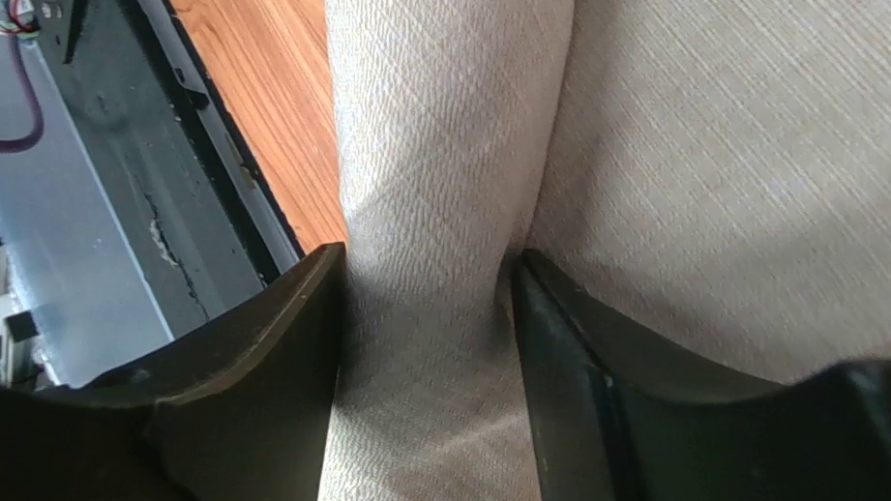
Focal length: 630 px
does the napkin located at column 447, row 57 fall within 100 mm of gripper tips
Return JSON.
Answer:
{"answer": true}
